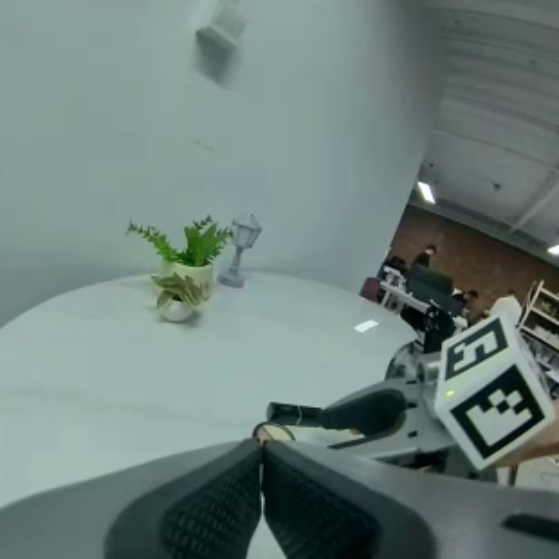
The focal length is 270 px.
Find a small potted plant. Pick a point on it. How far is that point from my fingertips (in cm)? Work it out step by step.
Where the fingertips would meet: at (277, 434), depth ≈ 11.0 cm
Small potted plant: at (179, 294), depth ≈ 43.3 cm
Ahead = object depth − fingertip depth = 43.3 − 11.0 = 32.3 cm
Right of the fingertips ≈ -13.7 cm
Down from the fingertips ≈ -7.7 cm
Total distance = √(ahead² + right² + down²) = √(32.3² + (-13.7)² + (-7.7)²) = 35.9 cm
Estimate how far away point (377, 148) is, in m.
1.21
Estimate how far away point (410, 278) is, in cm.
351.3
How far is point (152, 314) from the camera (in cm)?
46.5
